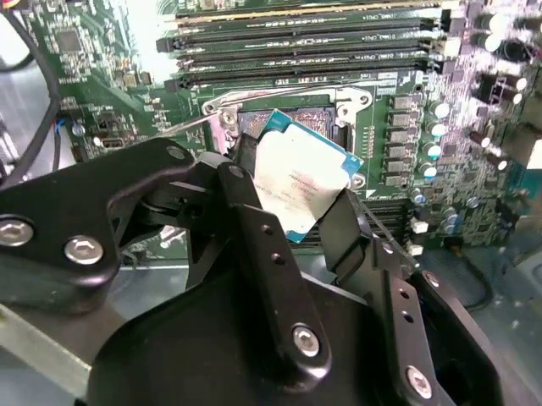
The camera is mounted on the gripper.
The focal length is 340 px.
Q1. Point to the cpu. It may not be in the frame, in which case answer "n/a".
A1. (301, 182)

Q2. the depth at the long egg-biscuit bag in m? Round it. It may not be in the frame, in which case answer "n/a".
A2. n/a

